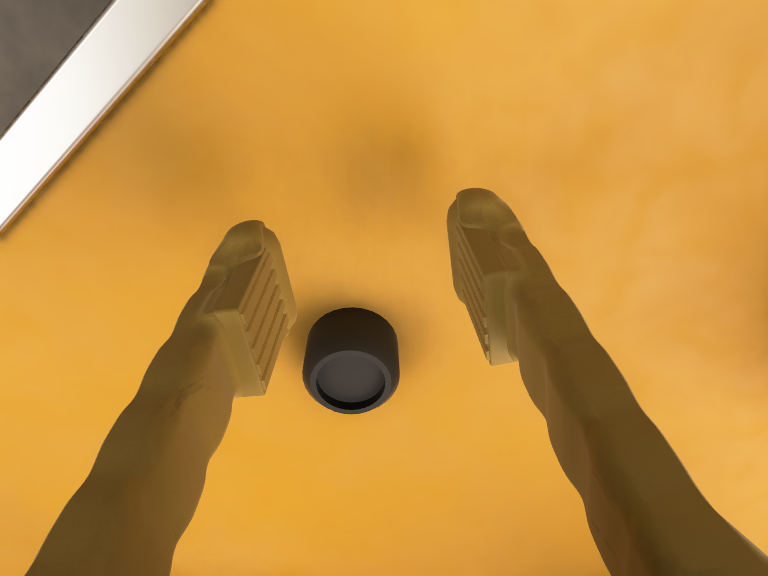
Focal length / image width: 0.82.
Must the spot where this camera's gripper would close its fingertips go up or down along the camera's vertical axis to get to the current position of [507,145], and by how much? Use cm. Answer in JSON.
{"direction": "up", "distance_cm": 3.7}

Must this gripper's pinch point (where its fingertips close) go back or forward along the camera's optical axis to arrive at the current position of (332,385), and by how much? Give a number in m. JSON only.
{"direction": "forward", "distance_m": 0.048}

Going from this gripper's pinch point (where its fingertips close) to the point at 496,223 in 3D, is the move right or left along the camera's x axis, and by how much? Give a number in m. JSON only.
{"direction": "right", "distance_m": 0.032}

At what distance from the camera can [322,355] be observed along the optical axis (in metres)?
0.21

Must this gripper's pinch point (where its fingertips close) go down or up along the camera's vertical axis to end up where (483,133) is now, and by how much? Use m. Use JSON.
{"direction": "up", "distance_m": 0.041}

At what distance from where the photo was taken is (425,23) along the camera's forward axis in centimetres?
18.1

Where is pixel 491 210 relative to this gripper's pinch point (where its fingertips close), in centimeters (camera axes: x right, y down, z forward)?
(3.1, -1.2, -1.8)

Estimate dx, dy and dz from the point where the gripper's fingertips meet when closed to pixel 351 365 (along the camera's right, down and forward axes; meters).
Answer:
(-0.007, 0.034, 0.043)

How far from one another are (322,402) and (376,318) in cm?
3.5

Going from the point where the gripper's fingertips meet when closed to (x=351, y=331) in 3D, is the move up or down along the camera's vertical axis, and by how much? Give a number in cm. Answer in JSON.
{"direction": "down", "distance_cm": 2.2}

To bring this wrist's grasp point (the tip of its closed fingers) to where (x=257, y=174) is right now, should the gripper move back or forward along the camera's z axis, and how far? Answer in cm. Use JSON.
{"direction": "forward", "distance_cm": 2.6}

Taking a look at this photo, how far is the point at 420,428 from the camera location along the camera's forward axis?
259 mm

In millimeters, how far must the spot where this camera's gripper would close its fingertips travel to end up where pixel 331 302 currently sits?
55

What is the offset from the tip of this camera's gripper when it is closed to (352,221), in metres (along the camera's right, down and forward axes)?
(-0.006, -0.015, 0.035)

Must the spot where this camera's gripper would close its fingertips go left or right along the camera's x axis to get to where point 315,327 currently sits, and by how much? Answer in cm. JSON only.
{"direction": "left", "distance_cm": 2.0}

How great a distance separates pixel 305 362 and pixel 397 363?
3.2cm

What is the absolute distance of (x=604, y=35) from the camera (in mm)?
183

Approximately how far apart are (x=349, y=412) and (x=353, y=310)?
3.6 centimetres

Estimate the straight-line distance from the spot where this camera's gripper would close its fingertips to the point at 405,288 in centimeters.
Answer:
5.1

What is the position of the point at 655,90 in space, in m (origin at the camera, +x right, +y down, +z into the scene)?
(0.082, -0.059, 0.191)
